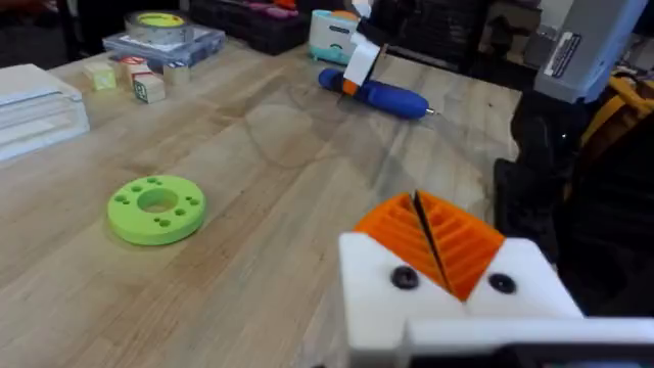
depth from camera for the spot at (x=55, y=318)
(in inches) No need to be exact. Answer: Roughly 11 inches.
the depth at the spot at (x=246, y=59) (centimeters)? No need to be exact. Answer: Somewhere near 75 centimeters.
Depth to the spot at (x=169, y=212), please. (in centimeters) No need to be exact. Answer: It's 36 centimeters away.
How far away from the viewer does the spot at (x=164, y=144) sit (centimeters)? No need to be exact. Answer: 48 centimeters or so.
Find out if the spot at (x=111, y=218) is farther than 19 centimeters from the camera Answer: Yes
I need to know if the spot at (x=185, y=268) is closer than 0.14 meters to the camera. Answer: No
